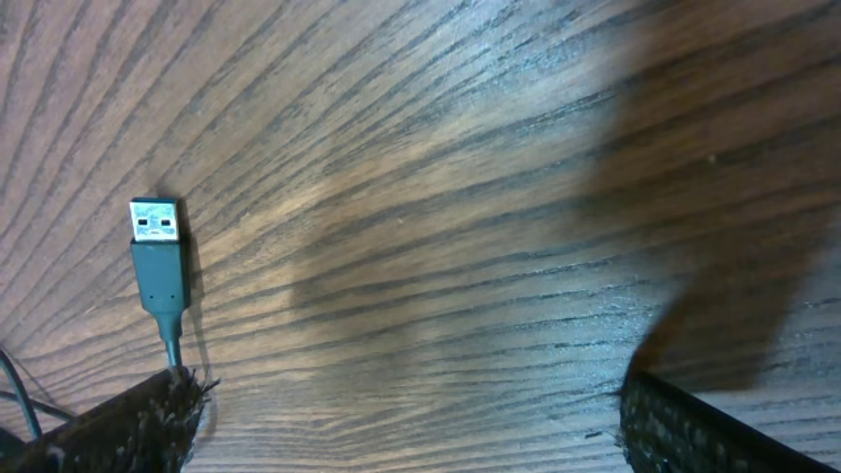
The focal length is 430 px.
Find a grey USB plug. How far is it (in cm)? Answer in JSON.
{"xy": [159, 251], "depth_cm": 13.3}
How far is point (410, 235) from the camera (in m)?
0.104
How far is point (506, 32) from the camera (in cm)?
7.8
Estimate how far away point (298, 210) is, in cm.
11.5
